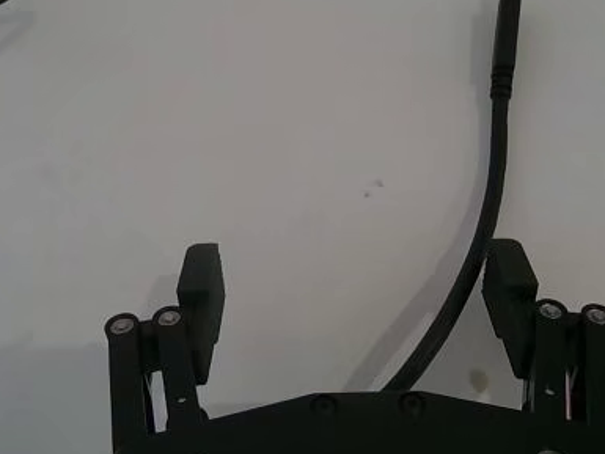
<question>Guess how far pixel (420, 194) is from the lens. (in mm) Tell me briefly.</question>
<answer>The camera is separated from pixel (420, 194) by 215 mm.</answer>
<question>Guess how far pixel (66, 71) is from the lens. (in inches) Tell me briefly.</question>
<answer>In this image, the depth of pixel (66, 71) is roughly 9.9 in.</answer>
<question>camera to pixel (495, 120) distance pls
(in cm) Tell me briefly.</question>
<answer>Looking through the camera, pixel (495, 120) is about 20.8 cm away.</answer>
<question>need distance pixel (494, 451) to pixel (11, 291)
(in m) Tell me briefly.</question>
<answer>The distance of pixel (494, 451) from pixel (11, 291) is about 0.176 m.</answer>
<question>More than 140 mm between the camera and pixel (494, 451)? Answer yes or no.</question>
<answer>No</answer>
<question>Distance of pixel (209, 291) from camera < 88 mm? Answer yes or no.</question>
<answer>No</answer>
